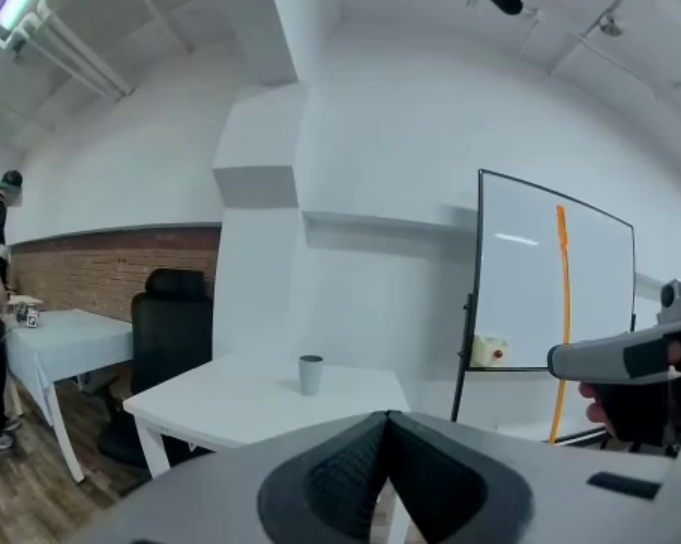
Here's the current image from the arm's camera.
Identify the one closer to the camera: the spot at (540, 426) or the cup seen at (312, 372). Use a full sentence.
Comparing how far the spot at (540, 426) and the cup seen at (312, 372) are from the camera, the nearer is the cup seen at (312, 372).
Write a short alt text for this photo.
A gripper's wide-angle view of a white-walled room, with a cup on a white table and another handheld device at the right.
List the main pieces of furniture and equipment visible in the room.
White tables, a black office chair, a whiteboard
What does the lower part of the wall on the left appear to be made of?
Reddish-brown brick
